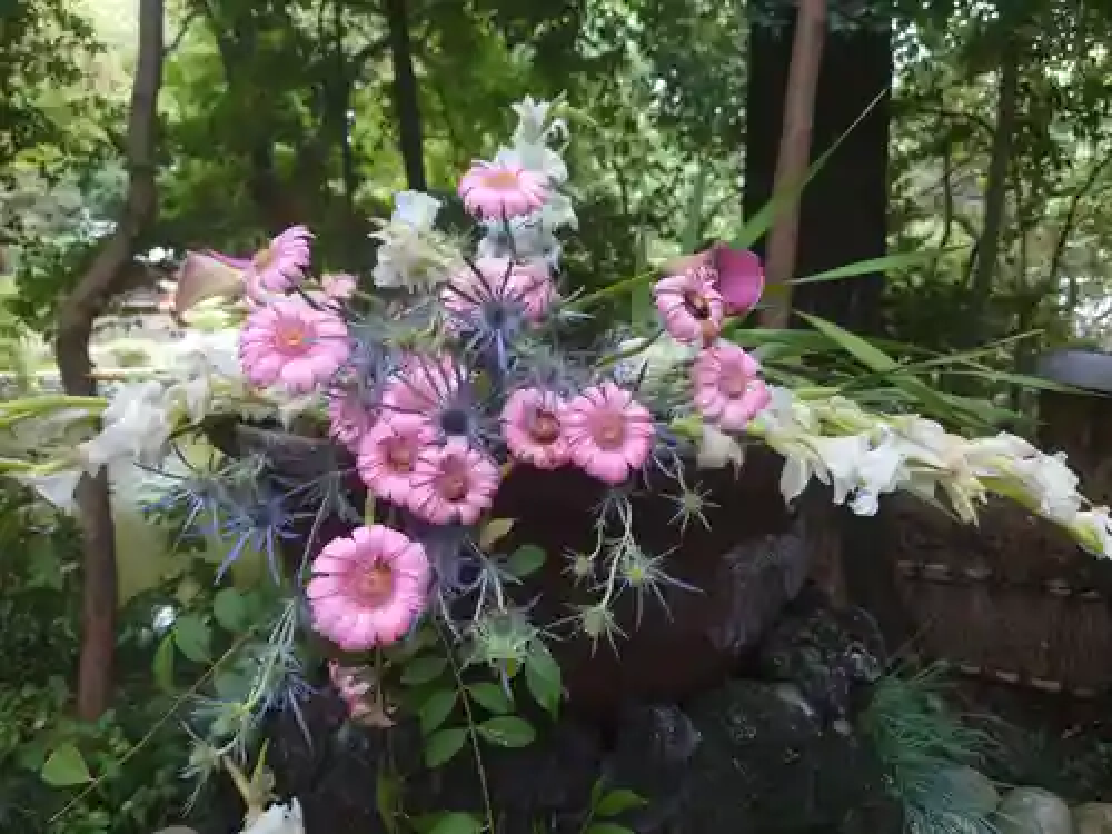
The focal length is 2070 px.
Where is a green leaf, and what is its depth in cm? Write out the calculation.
Position in the image: (884, 365)
Edge pixels: (797, 312), (981, 421)
Span in pixels = √((981 - 797)² + (421 - 312)²) = 214 px
Actual span ≈ 17.9 cm
Depth = focal length × actual span / span in pixels = 2070 × 17.9 / 214 = 173.1 cm
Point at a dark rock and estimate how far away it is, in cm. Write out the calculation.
Position in the image: (823, 654)
Edge pixels: (770, 634), (879, 674)
Span in pixels = √((879 - 770)² + (674 - 634)²) = 116 px
Actual span ≈ 10.8 cm
Depth = focal length × actual span / span in pixels = 2070 × 10.8 / 116 = 192.7 cm
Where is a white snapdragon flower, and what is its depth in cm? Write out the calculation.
Position in the image: (412, 245)
Edge pixels: (410, 288), (414, 192)
Span in pixels = √((414 - 410)² + (288 - 192)²) = 96 px
Actual span ≈ 7.7 cm
Depth = focal length × actual span / span in pixels = 2070 × 7.7 / 96 = 166.0 cm
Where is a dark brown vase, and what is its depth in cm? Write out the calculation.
Position in the image: (699, 566)
Edge pixels: (223, 445), (788, 601)
Span in pixels = √((788 - 223)² + (601 - 445)²) = 586 px
Actual span ≈ 49.0 cm
Depth = focal length × actual span / span in pixels = 2070 × 49.0 / 586 = 173.1 cm
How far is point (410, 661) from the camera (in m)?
1.627
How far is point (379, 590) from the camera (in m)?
1.509
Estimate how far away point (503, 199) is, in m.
1.600
